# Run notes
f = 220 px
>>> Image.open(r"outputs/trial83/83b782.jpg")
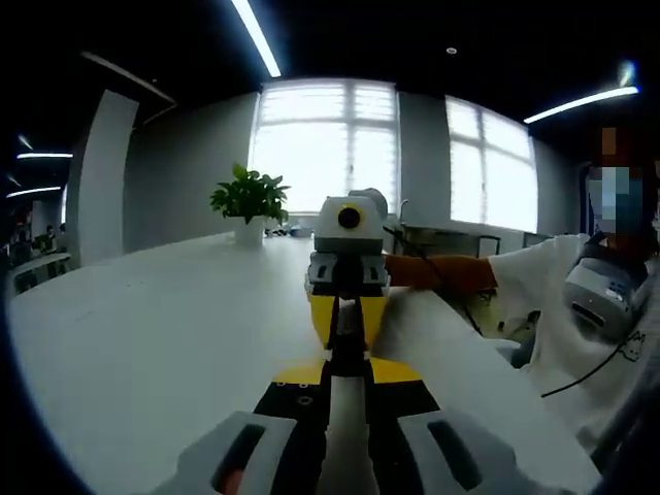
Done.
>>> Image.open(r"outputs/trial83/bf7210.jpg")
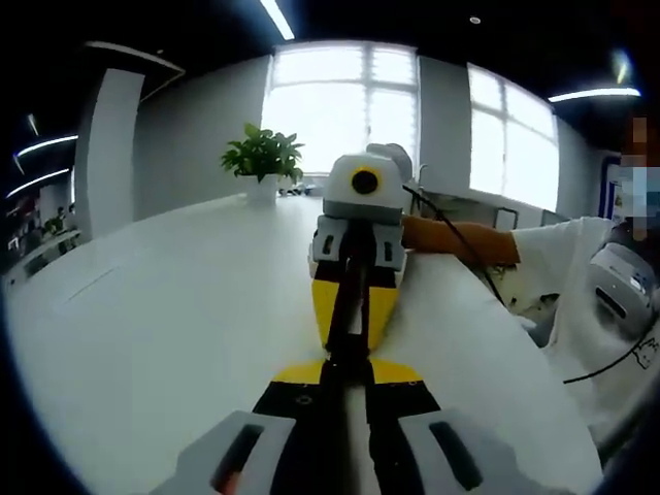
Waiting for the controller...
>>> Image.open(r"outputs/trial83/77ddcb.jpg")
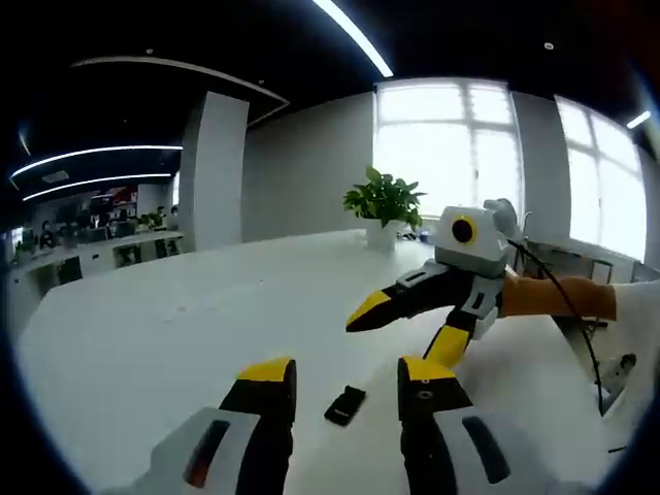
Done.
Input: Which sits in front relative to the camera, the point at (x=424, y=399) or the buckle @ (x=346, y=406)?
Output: Closer: the point at (x=424, y=399)
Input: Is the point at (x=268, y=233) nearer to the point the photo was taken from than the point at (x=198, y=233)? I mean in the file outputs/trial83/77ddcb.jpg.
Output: no
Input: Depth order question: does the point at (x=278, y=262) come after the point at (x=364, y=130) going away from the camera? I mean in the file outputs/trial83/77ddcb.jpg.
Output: no
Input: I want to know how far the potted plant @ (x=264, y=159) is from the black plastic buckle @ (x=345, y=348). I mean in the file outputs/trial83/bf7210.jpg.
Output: Just about 2.8 feet.
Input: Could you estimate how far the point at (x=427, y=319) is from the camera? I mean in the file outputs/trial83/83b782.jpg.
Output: That's 0.9 feet.
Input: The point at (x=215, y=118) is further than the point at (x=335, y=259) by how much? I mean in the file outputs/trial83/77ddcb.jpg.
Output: 4.4 feet farther.
